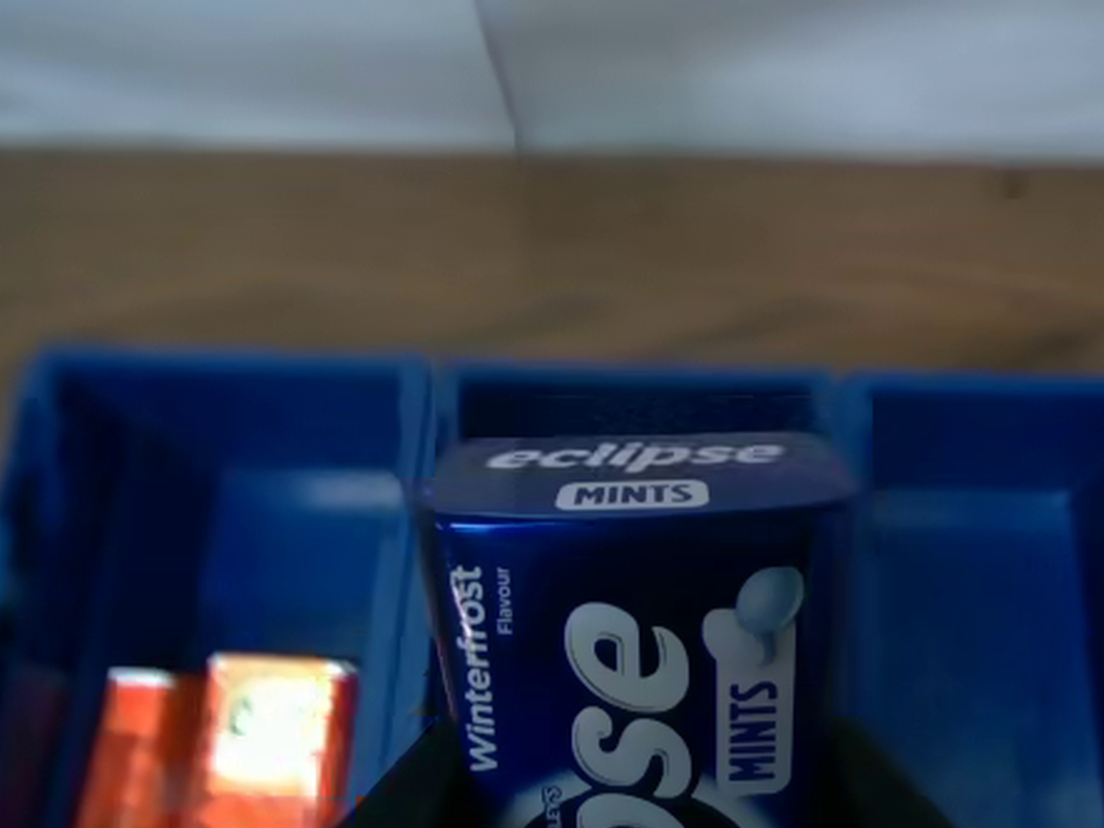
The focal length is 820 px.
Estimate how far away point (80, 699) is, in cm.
20.6
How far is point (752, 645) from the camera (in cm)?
6.4
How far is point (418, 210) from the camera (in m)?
0.31
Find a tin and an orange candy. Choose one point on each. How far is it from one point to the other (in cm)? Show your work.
Tin: pixel (627, 625), depth ≈ 6.4 cm
Orange candy: pixel (279, 749), depth ≈ 21.7 cm
Gap in the image plane ≈ 12.1 cm
Depth gap = 21.7 - 6.4 = 15.3 cm
Distance = sqrt(gap in the image plane^2 + depth gap^2) = sqrt(12.1^2 + 15.3^2) = 19.5 cm
